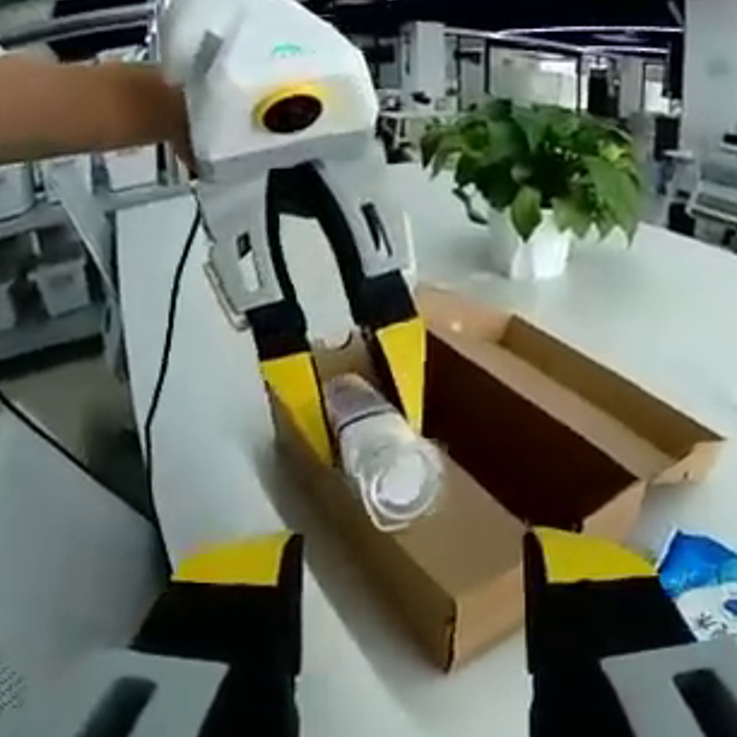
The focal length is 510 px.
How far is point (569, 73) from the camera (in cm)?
560.5
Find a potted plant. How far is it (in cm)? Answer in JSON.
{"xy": [557, 177], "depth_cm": 72.4}
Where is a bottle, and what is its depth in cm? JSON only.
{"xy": [391, 466], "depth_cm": 15.8}
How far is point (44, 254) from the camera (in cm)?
225.1
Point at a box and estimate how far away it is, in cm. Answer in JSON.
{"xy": [550, 441], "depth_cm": 35.6}
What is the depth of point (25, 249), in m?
2.416
